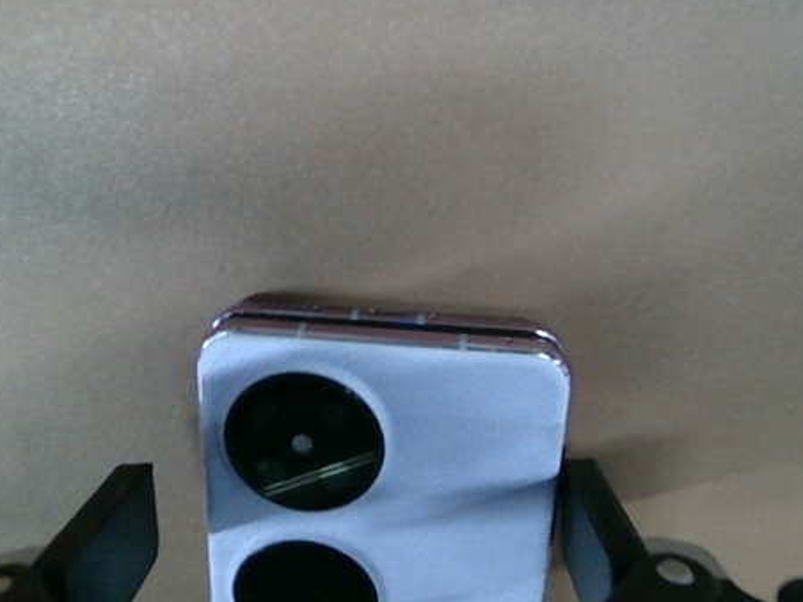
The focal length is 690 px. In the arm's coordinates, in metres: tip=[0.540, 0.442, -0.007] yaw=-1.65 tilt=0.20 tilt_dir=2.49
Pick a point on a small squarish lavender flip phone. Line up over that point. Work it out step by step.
Small squarish lavender flip phone: at (386, 489)
Going straight down, the gripper lands at: (358, 473)
Offset right in the picture ≈ 0.009 m
Offset up in the picture ≈ 0.012 m (measured parallel to the ground, though from here the point appears below the landing spot)
Picture right, in the arm's axes = (cos(yaw), sin(yaw)) = (cos(-1.65), sin(-1.65)) = (-0.079, -0.997)
Picture up, in the arm's axes = (-sin(yaw), cos(yaw)) = (0.997, -0.079)
Move = offset right × picture right + offset up × picture up = 0.009 × (-0.079, -0.997) + 0.012 × (0.997, -0.079) = (0.011, -0.010) m
Goal = tip + move = (0.540, 0.442) + (0.011, -0.010) = (0.551, 0.432) m
Distance to move = √(0.011² + (-0.010)²) = 0.015 m
Lined up to begin with (within 0.02 m)? 0.015 < 0.02, so yes
